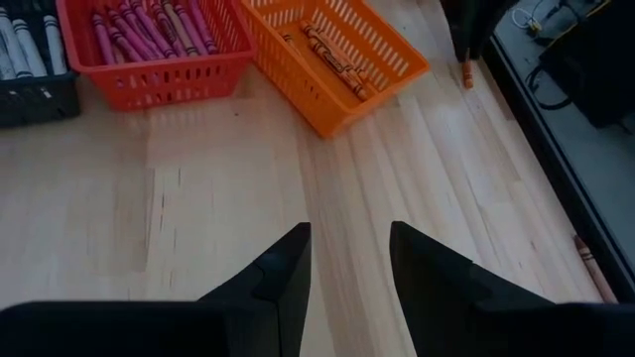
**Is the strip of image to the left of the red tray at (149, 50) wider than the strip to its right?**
no

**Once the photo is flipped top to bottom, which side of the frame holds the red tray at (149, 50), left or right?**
left

